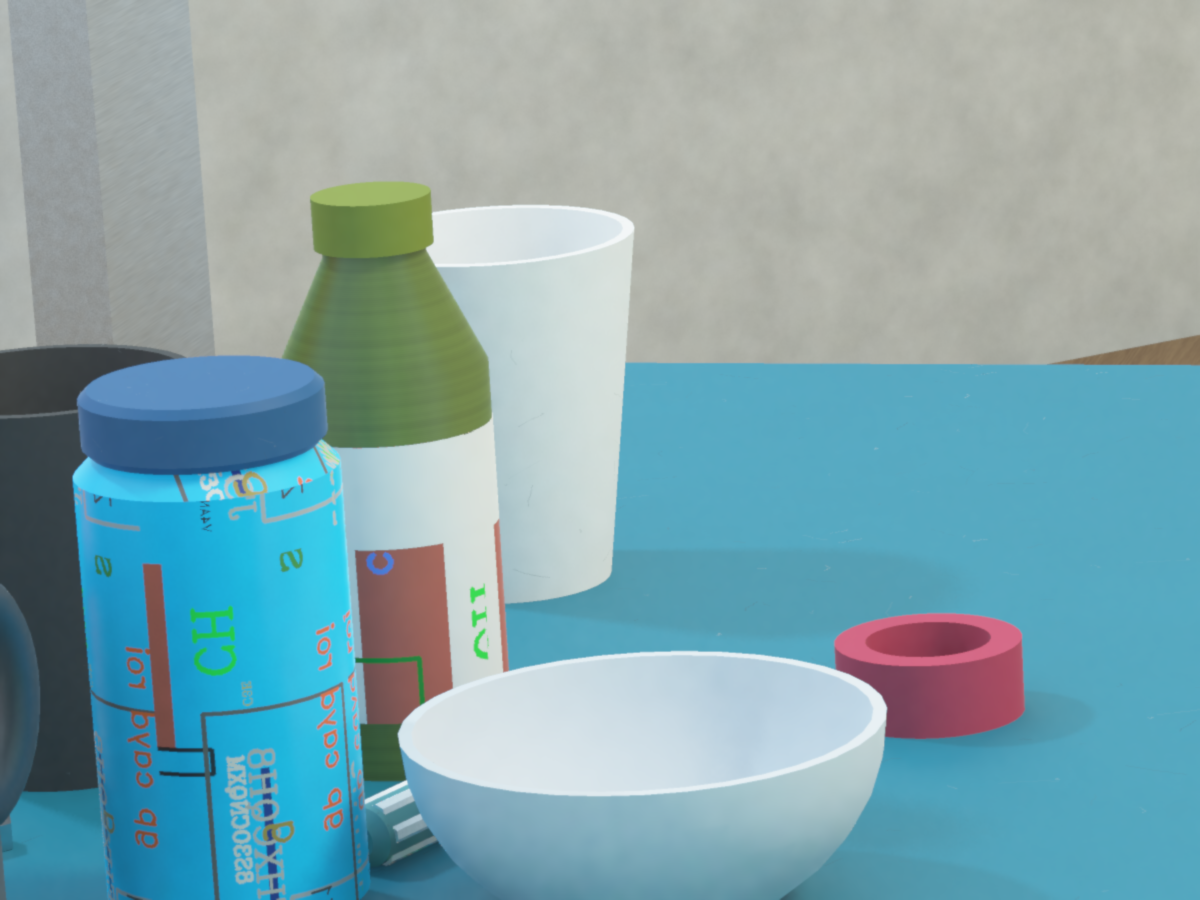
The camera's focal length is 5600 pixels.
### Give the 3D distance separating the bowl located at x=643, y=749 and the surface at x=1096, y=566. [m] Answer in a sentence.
distance from the bowl located at x=643, y=749 to the surface at x=1096, y=566 is roughly 0.26 meters

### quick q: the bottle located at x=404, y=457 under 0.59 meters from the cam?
No

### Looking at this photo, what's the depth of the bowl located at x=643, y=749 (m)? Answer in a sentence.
The bowl located at x=643, y=749 appears at a camera distance of 1.33 meters.

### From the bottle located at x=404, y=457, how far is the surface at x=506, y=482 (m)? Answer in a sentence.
Measured in 3D, the distance from the bottle located at x=404, y=457 to the surface at x=506, y=482 is 0.16 meters.

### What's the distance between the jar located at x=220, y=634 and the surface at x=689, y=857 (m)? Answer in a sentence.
The jar located at x=220, y=634 and the surface at x=689, y=857 sit about 0.12 meters from each other.

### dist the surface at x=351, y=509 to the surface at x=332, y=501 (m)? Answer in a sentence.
The surface at x=332, y=501 lies at a distance from the surface at x=351, y=509 of about 0.11 meters.

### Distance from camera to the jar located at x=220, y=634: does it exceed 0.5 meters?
Yes

